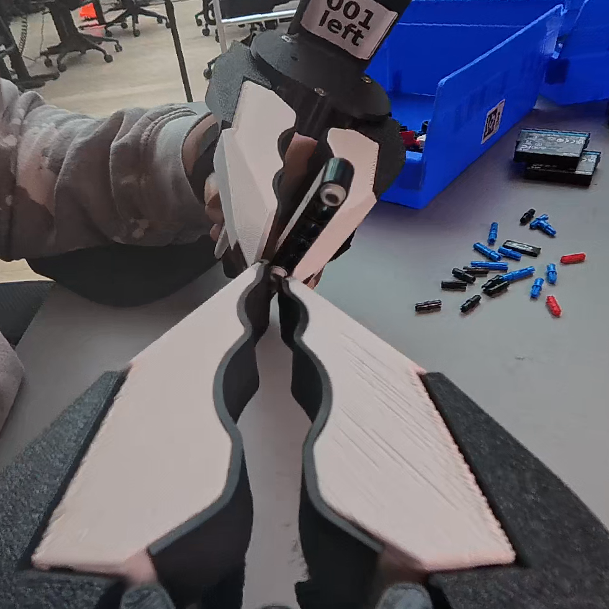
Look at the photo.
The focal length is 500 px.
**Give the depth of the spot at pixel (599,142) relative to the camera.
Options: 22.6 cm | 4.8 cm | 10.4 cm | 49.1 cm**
49.1 cm

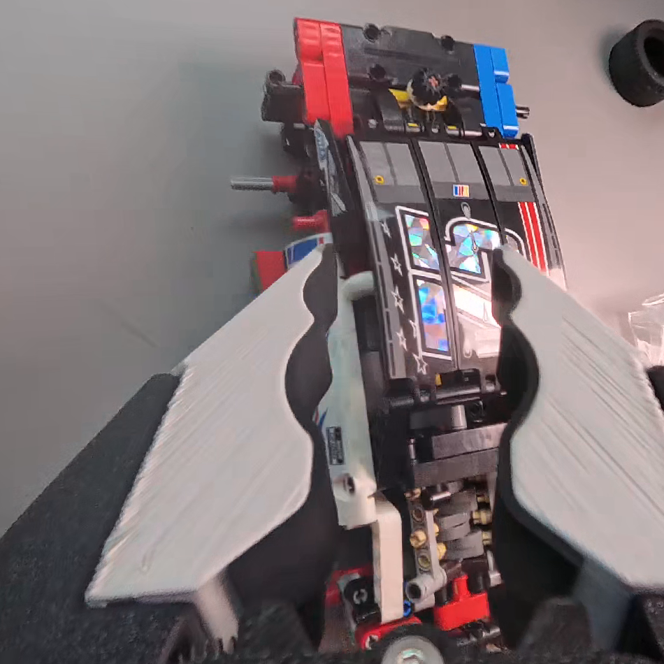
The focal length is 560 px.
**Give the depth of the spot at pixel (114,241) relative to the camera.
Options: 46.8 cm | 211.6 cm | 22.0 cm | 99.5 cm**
22.0 cm

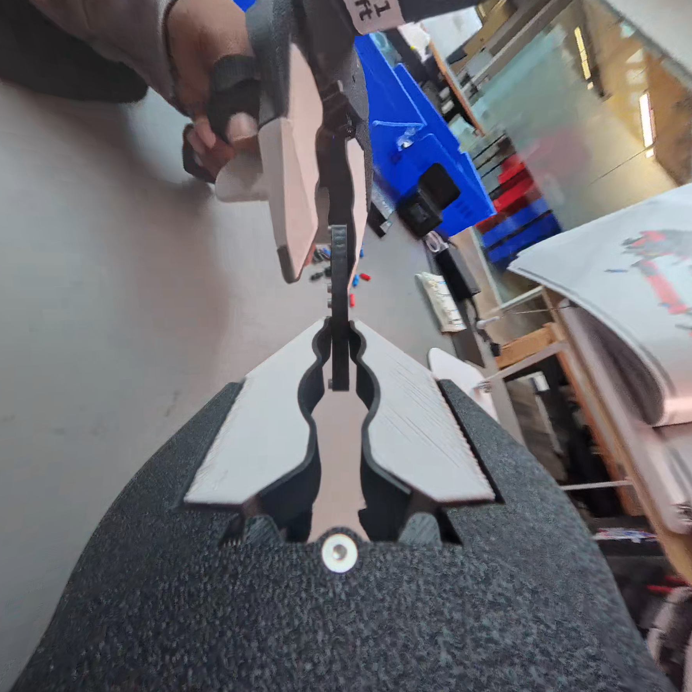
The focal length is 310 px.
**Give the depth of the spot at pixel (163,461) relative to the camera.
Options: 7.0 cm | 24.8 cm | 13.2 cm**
7.0 cm

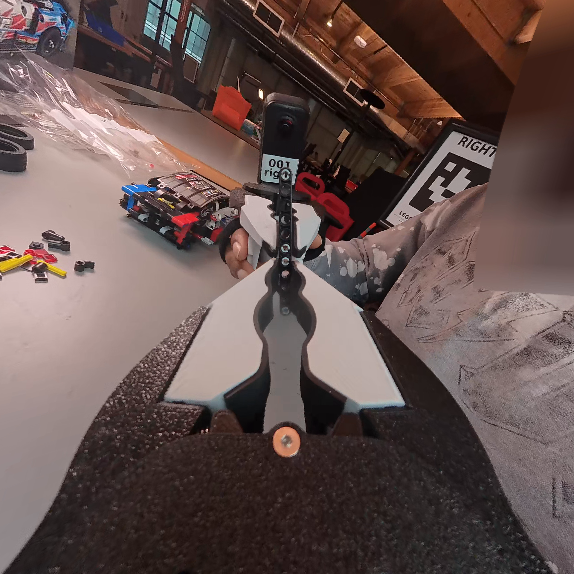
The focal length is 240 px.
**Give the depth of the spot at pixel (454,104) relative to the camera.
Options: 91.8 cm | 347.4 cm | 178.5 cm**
347.4 cm

